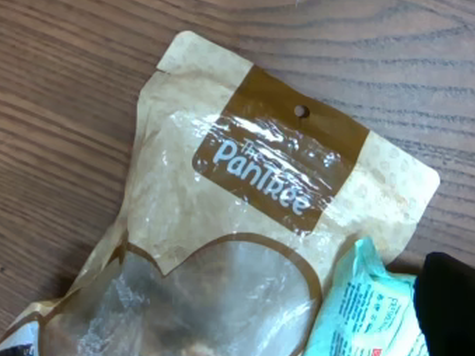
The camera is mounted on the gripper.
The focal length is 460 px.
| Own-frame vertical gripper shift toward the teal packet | down |
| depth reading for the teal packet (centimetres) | 20.5 |
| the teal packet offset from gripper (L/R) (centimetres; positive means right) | 7.8 |
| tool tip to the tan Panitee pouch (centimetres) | 13.3 |
